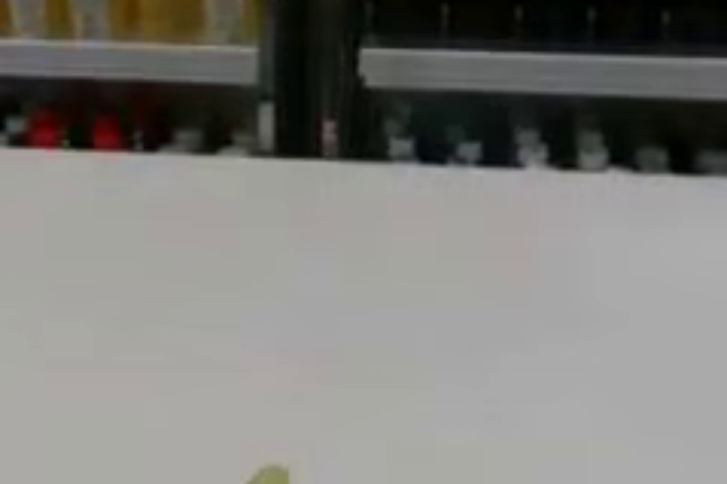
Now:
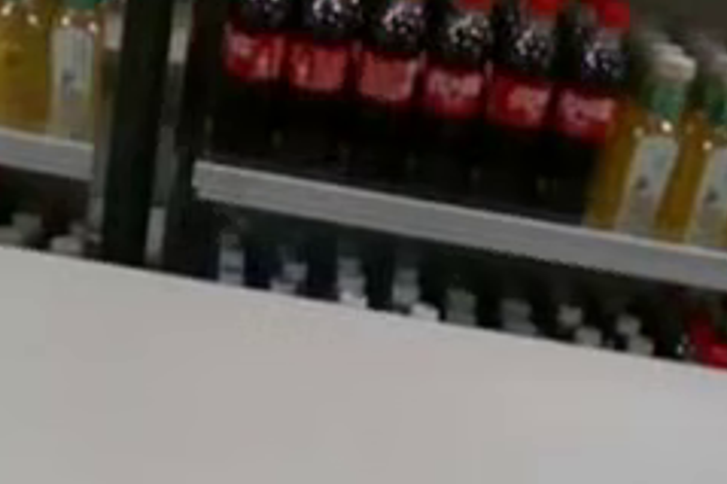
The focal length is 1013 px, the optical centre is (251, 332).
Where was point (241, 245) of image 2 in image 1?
[409, 131]
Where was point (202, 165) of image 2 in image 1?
[366, 52]
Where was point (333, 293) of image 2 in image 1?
[512, 166]
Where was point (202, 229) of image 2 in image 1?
[372, 121]
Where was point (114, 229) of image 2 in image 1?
[283, 135]
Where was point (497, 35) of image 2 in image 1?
out of view
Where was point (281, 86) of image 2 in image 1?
out of view
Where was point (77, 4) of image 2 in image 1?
out of view
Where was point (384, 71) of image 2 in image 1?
out of view
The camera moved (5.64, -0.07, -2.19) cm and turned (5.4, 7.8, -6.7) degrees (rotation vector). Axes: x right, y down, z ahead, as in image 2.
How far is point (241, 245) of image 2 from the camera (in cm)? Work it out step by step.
In image 1: (409, 131)
Lens distortion: small
Corrected for the turn = (409, 131) rotated by (-5.4, -7.8, 6.7) degrees = (285, 242)
Disparity in x = 285 - 241 = 44 px
Pixels from centre = 285 - 251 = 34 px
Depth = (focal length * move right - pixels from centre * move ahead) / disparity = (1013 * 5.64 - 34 * (-2.19)) / 44 = (5713.32 - (-74.46)) / 44 = 5787.78 / 44 = 131.5 cm
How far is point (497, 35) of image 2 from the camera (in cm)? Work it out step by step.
In image 1: out of view, so can't triangulate
Estimated depth ~ 106.3 cm
